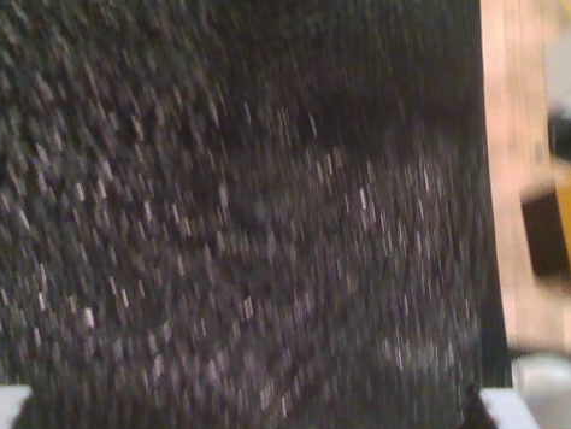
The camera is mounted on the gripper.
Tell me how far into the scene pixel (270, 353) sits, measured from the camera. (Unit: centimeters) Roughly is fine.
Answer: 34 centimeters.
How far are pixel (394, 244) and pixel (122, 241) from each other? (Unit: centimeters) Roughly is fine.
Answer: 14 centimeters.
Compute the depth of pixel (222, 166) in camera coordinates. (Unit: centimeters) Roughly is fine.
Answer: 35 centimeters.
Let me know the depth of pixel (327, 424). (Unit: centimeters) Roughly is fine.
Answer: 34 centimeters.
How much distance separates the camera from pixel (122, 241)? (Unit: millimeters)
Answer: 322 millimeters.
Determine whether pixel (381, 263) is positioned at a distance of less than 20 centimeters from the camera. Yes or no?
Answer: No.
